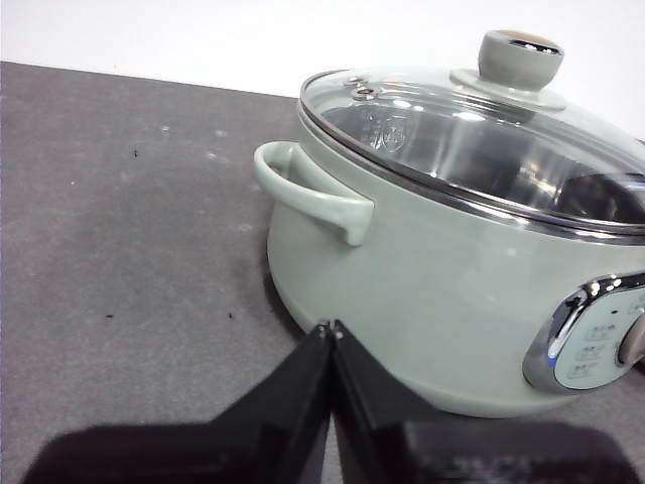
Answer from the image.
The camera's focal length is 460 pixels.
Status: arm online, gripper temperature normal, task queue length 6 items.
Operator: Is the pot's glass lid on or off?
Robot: On
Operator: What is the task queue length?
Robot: 6 items
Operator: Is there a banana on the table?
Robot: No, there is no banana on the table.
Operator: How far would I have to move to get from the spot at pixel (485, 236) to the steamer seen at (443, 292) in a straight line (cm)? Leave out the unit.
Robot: 3.3
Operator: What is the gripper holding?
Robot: Nothing
